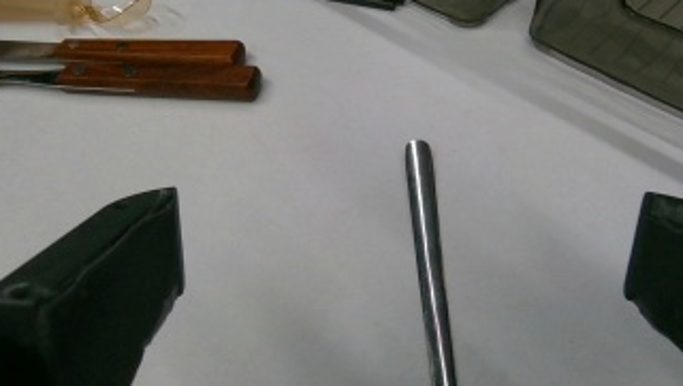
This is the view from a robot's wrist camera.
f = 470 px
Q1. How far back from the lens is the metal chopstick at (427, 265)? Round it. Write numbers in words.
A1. fifteen centimetres

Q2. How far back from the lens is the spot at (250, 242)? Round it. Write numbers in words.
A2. sixteen centimetres

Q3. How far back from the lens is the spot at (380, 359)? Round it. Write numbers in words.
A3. thirteen centimetres

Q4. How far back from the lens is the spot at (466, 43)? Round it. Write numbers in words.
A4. twenty-one centimetres

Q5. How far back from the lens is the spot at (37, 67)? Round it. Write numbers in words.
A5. twenty-three centimetres

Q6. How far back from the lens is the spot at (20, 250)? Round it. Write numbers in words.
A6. seventeen centimetres

